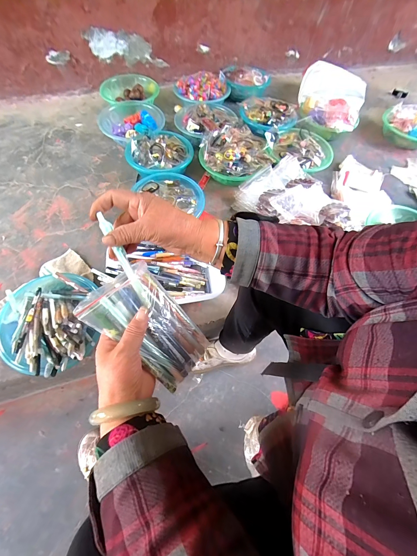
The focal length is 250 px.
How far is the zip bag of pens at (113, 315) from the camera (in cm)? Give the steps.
Edge pixels: (91, 291), (191, 369)
True size ≈ 16.6 cm
Apparent size = √((191 − 91)² + (369 − 291)²) = 127 px
Depth = focal length × true size / apparent size = 250 × 16.6 / 127 = 32.7 cm
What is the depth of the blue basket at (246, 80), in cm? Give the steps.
Edge pixels: (224, 76), (270, 78)
True size ≈ 21.2 cm
Apparent size = √((270 − 224)² + (78 − 76)²) = 46 px
Depth = focal length × true size / apparent size = 250 × 21.2 / 46 = 115.2 cm
